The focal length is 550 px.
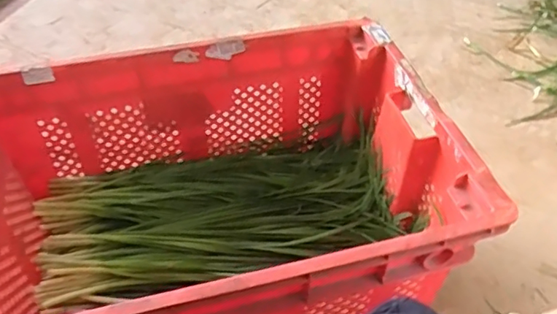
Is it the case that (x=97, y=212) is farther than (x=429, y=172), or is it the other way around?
(x=97, y=212)

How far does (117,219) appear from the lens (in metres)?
0.811

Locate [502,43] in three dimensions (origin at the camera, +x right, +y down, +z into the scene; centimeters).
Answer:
(55.2, -27.9, 133.7)

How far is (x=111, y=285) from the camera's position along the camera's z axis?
2.296 ft

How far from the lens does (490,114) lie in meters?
1.170

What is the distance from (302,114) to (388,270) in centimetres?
39.5

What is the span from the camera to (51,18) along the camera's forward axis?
4.694 feet

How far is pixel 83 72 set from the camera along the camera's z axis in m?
0.768

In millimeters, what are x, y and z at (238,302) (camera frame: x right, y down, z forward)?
(-41, 146, 549)

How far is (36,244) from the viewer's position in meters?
0.780

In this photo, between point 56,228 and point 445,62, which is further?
point 445,62

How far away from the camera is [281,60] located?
2.777 ft

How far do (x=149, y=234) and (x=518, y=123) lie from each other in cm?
80.5

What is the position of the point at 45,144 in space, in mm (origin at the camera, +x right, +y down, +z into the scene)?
(-353, -18, 832)

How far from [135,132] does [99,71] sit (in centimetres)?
12.4

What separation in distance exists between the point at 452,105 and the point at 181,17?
0.744 m

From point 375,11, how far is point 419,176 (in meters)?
0.819

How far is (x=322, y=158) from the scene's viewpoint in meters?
0.878

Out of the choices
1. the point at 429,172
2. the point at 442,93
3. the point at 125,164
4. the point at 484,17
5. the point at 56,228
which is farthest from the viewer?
the point at 484,17

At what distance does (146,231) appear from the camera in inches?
30.55

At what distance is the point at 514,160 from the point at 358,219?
1.422 feet

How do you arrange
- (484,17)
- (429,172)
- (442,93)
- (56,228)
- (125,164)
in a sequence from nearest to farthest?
1. (429,172)
2. (56,228)
3. (125,164)
4. (442,93)
5. (484,17)

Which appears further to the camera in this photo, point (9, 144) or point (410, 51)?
point (410, 51)
